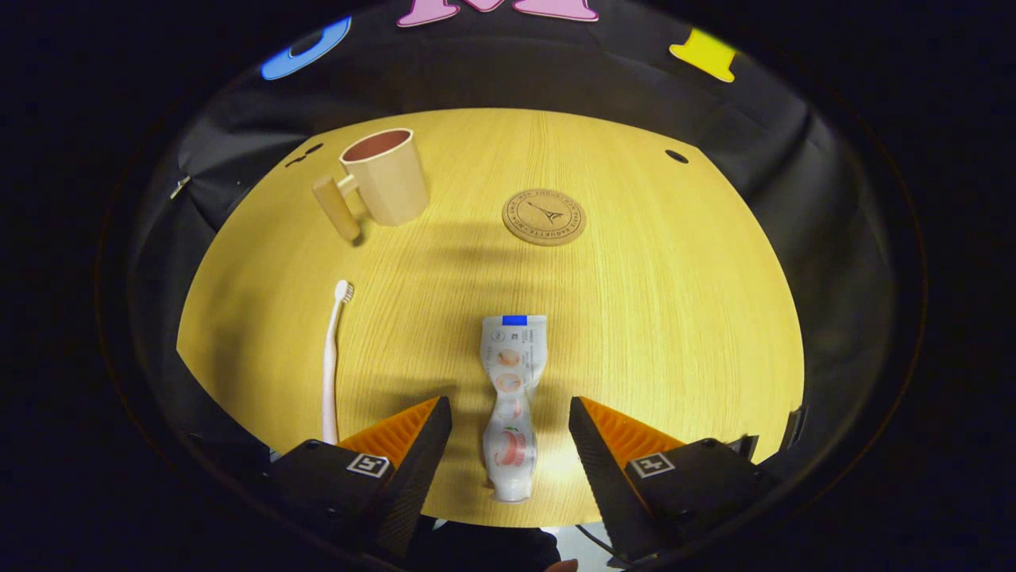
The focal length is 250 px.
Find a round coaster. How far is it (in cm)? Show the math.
Location: (541, 213)
Opposite edges: (502, 209), (585, 225)
Apparent span = √((585 - 502)² + (225 - 209)²) = 85 px
Real span ≈ 9.0 cm
Depth = focal length × real span / apparent span = 250 × 9.0 / 85 = 26.5 cm
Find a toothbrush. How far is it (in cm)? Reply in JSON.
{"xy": [344, 288], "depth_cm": 20.1}
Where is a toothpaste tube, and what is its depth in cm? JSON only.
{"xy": [513, 344], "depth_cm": 17.7}
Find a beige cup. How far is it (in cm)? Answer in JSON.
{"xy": [379, 160], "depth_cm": 17.5}
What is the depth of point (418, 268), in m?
0.23
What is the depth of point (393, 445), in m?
0.09
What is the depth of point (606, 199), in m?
0.28
